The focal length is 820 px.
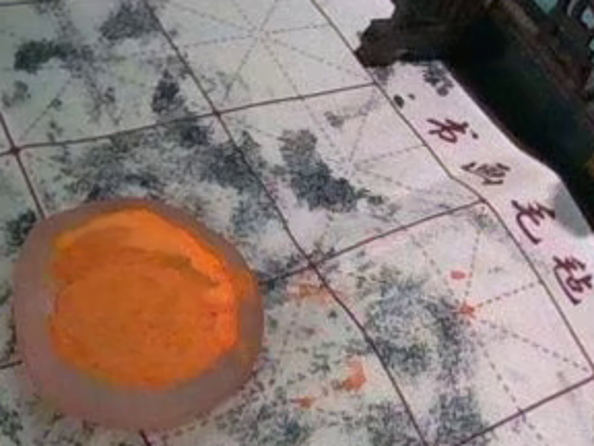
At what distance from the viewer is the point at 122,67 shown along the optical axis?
1.363ft

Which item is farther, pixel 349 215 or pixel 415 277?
pixel 349 215

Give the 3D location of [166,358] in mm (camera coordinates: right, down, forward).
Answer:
(-48, 50, 300)

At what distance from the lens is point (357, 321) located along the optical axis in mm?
342

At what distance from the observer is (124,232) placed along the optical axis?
1.093 feet

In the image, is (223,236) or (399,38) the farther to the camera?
(399,38)

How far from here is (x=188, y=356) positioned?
0.992 ft

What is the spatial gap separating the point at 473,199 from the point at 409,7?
0.115 meters

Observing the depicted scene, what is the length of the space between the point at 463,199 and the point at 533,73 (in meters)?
0.134

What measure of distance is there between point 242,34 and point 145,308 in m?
0.198

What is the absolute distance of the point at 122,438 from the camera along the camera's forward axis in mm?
293

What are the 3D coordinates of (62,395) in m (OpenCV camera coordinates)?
(-0.082, 0.061, 0.286)

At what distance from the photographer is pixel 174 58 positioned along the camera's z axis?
1.405 feet

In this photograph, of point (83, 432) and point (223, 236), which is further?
point (223, 236)

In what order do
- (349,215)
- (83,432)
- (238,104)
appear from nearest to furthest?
1. (83,432)
2. (349,215)
3. (238,104)

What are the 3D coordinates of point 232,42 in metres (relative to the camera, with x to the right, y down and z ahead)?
(-0.034, -0.097, 0.447)

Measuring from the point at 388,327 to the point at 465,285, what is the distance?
0.154ft

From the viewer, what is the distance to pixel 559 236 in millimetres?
398

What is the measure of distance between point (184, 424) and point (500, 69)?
0.300 metres

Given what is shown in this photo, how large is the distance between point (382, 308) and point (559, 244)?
0.108 meters

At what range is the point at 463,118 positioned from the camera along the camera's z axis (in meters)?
0.450

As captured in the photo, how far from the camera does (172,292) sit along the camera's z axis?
1.050 ft

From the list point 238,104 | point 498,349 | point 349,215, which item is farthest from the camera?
point 238,104
